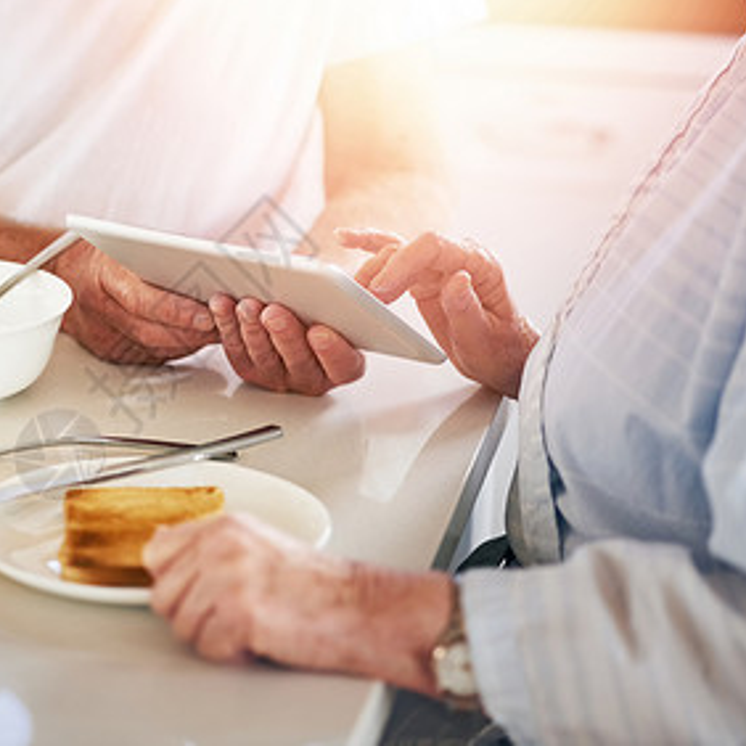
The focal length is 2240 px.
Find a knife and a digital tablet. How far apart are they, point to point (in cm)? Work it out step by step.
Knife: pixel (109, 472), depth ~ 124.6 cm
Digital tablet: pixel (260, 281), depth ~ 132.7 cm
Offset across the image ~ 13.9 cm
Depth offset = 132.7 - 124.6 = 8.1 cm
Total distance = sqrt(offset across the image**2 + depth offset**2) = sqrt(13.9**2 + 8.1**2) = 16.1 cm
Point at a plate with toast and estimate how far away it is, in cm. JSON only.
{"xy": [125, 522], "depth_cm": 116.3}
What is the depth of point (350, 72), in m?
1.79
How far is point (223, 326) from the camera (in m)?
1.39
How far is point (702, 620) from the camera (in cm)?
108.0
